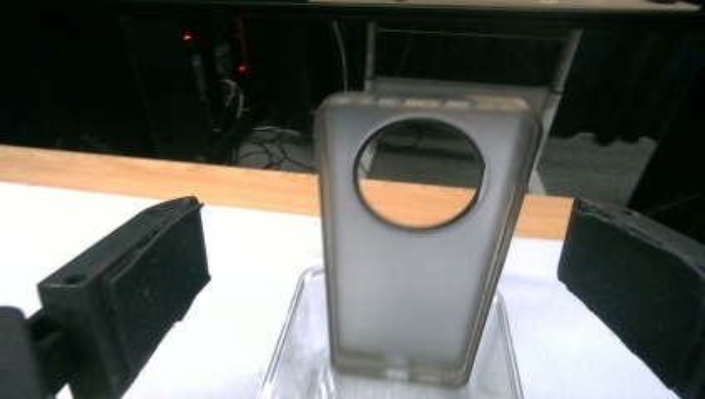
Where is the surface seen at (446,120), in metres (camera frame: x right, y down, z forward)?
(0.033, -0.028, 0.127)

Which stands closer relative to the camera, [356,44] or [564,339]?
[564,339]

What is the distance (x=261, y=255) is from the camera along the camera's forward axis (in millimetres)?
301

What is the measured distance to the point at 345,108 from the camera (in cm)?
13.2

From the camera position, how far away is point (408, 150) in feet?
6.21

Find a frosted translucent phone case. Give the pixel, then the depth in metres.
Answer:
[399, 291], 0.181 metres

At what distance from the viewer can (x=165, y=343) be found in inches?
9.31

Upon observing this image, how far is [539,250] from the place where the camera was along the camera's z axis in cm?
30.5

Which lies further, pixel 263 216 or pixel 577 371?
pixel 263 216

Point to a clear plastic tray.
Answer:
(286,353)

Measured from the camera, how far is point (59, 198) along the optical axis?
36.5cm

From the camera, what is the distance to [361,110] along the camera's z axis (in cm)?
13.1

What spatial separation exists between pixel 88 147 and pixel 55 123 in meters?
0.14

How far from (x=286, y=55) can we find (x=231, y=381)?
164.0 centimetres

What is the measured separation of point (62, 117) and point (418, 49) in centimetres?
137.1

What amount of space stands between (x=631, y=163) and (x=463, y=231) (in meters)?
2.12

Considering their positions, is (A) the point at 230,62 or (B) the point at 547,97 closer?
(B) the point at 547,97

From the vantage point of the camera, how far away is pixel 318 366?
21.9 cm

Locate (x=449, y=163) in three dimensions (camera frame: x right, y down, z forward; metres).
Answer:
(0.485, -0.175, 1.783)
